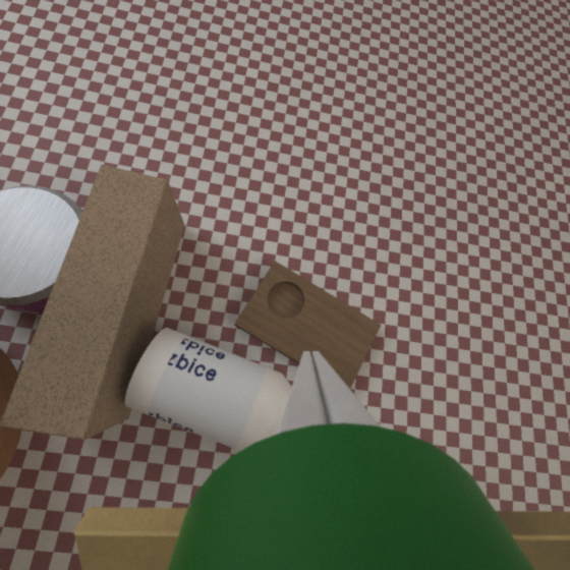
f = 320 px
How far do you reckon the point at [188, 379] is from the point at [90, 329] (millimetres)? 59 millimeters
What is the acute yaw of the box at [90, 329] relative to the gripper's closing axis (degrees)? 80°
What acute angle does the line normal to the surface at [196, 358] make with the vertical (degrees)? 36°
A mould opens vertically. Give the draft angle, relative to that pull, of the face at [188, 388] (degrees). 88°
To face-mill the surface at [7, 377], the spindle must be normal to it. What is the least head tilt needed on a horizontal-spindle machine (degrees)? 3°
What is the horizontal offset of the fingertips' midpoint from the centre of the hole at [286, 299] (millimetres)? 51 millimeters
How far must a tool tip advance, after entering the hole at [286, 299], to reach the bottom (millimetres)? 6 millimeters
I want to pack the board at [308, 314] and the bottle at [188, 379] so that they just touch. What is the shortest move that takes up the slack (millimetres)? 17 millimeters
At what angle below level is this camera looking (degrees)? 74°
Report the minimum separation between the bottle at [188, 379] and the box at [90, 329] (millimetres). 5 millimeters
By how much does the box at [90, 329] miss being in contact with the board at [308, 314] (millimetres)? 58 millimeters
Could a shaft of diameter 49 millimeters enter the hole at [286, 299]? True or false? false
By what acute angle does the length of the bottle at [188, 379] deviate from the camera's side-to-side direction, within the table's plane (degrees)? 21°
